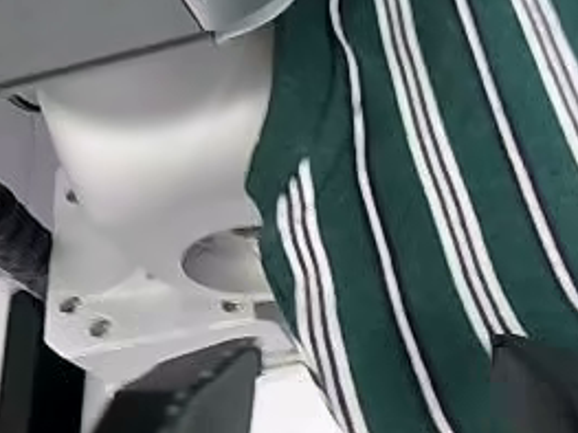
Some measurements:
- is pixel (436, 306) further away than 28 cm from cam
= nope
- What's the spatial distance between pixel (95, 341) and pixel (247, 387), in cm?
= 21.5
- what is distance of pixel (394, 53) to the camera
In cm, please.
= 18.3
- Find which of pixel (543, 322) and pixel (95, 341) lies farther from the camera.
= pixel (95, 341)
- Pixel (436, 306) is how far from pixel (394, 53), in cm?
= 7.0
